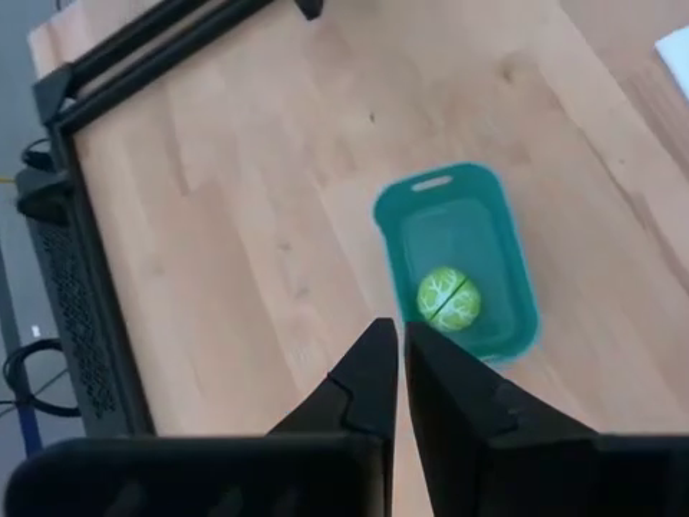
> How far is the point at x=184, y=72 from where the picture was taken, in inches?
21.1 inches
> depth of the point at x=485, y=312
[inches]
15.1 inches
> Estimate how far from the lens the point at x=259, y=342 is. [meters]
0.447 meters
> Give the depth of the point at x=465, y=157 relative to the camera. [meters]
0.417 meters
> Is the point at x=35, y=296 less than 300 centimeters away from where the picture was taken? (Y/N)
Y
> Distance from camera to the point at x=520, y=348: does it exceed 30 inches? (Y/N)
N
